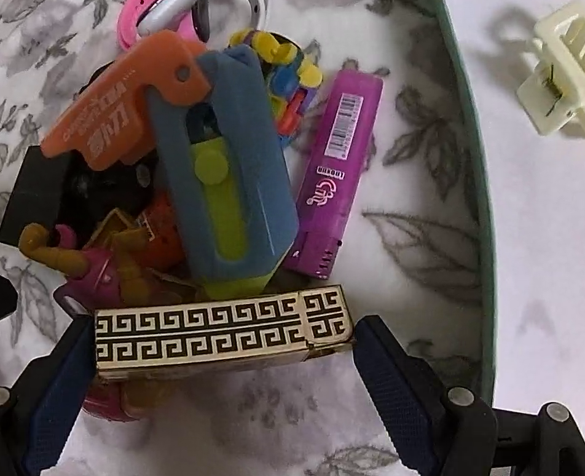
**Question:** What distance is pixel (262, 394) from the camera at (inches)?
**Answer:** 5in

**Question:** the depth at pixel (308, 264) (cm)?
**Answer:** 13cm

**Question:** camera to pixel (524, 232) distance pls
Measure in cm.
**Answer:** 12cm

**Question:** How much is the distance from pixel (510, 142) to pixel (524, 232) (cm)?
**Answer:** 3cm

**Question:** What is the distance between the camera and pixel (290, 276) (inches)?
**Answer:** 5in

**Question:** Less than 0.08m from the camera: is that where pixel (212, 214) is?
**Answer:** no

